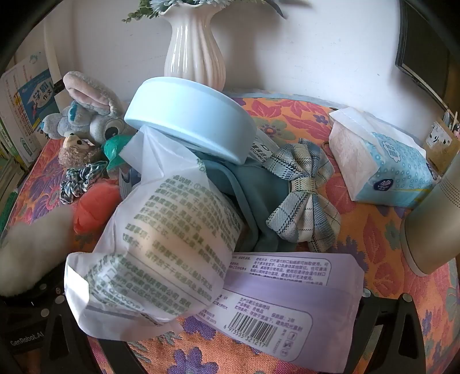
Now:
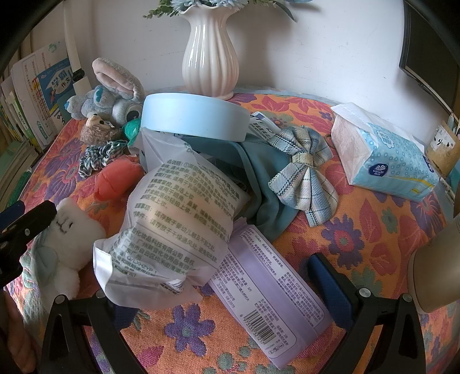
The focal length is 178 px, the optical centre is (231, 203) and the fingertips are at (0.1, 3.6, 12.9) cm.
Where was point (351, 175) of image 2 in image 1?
[353, 190]
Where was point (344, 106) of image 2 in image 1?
[343, 111]
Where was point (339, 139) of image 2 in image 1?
[338, 148]
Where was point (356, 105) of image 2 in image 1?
[355, 109]
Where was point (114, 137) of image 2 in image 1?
[93, 158]
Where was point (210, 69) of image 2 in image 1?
[194, 73]
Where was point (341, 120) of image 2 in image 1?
[341, 128]
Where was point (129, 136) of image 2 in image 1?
[109, 157]
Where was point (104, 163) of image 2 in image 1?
[84, 189]
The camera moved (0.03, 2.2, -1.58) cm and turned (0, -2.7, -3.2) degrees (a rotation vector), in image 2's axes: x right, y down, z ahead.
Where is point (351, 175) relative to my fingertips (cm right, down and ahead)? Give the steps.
In image 1: (353, 190)
Lens distortion: too large to triangulate
Estimated depth ≈ 13.9 cm
Right of the camera ≈ 11.3 cm
Down from the camera ≈ -2.7 cm
Offset = (right, down, depth) - fingertips = (11.3, -2.7, 13.9) - (0.1, 3.6, 12.9) = (11.2, -6.3, 1.0) cm
Would the fingertips close on that exact spot? no
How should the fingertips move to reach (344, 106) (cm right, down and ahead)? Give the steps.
In image 1: (343, 111)
Lens distortion: too large to triangulate
Estimated depth ≈ 14.4 cm
Right of the camera ≈ 12.3 cm
Down from the camera ≈ -10.8 cm
Offset = (right, down, depth) - fingertips = (12.3, -10.8, 14.4) - (0.1, 3.6, 12.9) = (12.2, -14.4, 1.5) cm
Would the fingertips close on that exact spot? no
